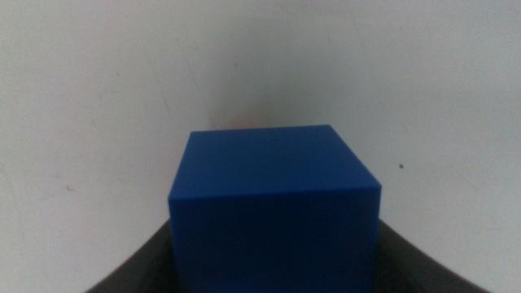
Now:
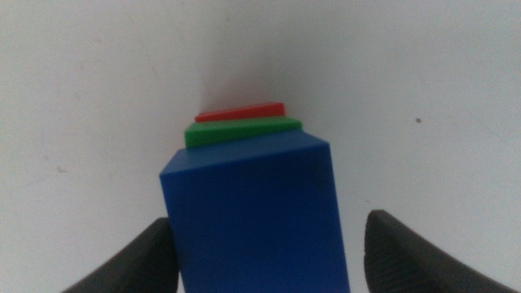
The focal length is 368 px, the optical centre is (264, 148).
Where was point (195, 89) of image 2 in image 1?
[201, 123]
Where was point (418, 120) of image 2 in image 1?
[400, 166]
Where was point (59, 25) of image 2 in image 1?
[83, 57]
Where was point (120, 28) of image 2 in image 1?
[139, 64]
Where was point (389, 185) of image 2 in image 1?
hidden
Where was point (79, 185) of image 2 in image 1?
[85, 203]
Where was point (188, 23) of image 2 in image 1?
[200, 64]
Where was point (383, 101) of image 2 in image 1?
[371, 146]
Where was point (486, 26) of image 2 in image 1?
[465, 87]
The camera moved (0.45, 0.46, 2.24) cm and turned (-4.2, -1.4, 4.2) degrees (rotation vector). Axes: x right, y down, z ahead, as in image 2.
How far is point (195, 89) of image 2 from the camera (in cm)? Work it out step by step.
In image 1: (201, 123)
Lens distortion: small
Without the rotation = (201, 123) rotated by (4.2, 1.4, -4.2) degrees = (207, 100)
Disparity in x = 207 − 195 = 12 px
Pixels from centre = 207 − 264 = -57 px
Depth = (focal length × move right − pixels from centre × move ahead) / disparity = (368 × 0.45 − (-57) × 2.24) / 12 = (165.6 − (-127.68)) / 12 = 293.28 / 12 = 24.4 cm
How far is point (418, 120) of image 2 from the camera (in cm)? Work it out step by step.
In image 1: (400, 166)
Lens distortion: small
Without the rotation = (400, 166) rotated by (4.2, 1.4, -4.2) degrees = (410, 129)
Disparity in y = 129 − 120 = 9 px, too small to triangulate
Depth ≈ 25.7 cm
